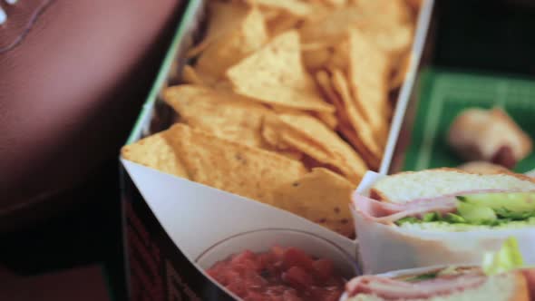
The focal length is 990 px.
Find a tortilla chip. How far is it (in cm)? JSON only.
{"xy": [232, 163], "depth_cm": 42.9}
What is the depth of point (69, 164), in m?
0.451
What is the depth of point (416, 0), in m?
0.574
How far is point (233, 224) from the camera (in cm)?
40.8
